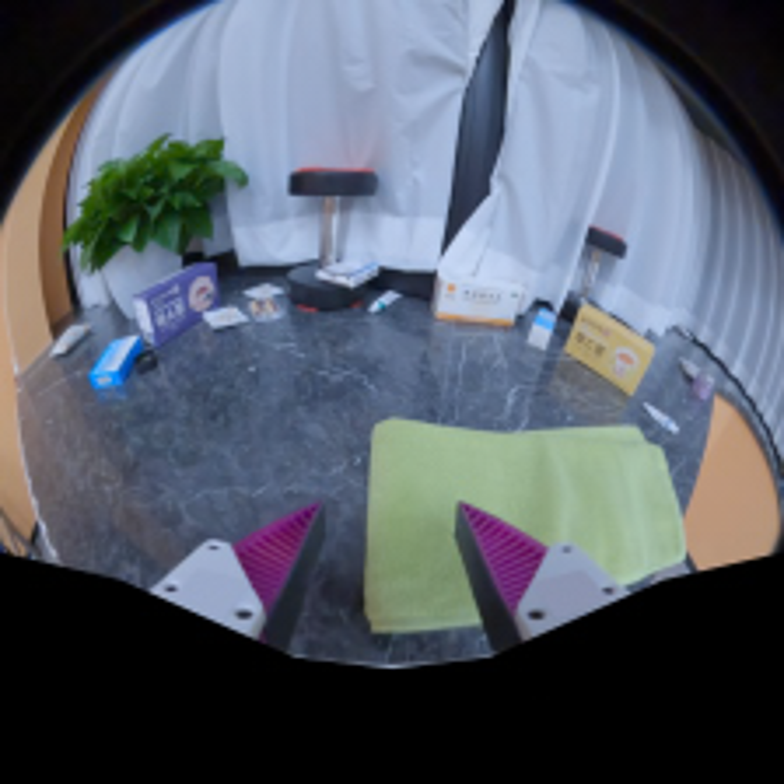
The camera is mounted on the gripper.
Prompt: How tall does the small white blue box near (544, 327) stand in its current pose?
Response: As it sits, the small white blue box near (544, 327) is 4.2 cm tall.

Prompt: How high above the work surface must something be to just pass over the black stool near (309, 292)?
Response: Measured up from the work surface, the highest point of the black stool near (309, 292) is at 24.9 cm.

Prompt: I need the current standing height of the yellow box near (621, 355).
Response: As it sits, the yellow box near (621, 355) is 9.4 cm tall.

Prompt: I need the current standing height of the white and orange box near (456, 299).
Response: In this pose, the height of the white and orange box near (456, 299) is 7.0 cm.

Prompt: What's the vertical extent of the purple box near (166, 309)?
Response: As it sits, the purple box near (166, 309) is 9.3 cm tall.

